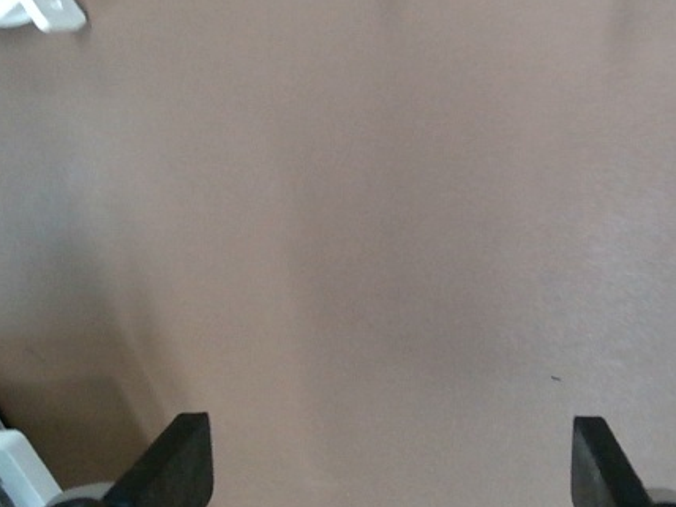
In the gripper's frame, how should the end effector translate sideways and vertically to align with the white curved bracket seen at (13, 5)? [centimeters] 19 centimeters to the left, 15 centimeters up
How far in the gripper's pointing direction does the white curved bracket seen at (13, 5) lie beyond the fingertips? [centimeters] about 15 centimeters
